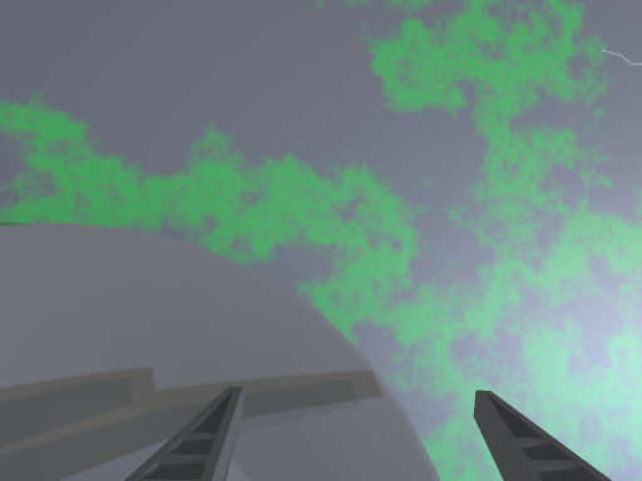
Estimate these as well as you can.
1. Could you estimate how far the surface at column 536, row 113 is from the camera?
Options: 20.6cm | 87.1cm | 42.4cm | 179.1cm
20.6cm
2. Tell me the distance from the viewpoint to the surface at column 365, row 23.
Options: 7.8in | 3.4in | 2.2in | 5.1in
7.8in
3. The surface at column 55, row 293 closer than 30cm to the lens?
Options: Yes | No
Yes
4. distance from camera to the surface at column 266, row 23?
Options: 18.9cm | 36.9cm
18.9cm
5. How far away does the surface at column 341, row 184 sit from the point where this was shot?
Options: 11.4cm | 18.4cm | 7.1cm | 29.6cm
18.4cm
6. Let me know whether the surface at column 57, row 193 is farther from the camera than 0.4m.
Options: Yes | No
No
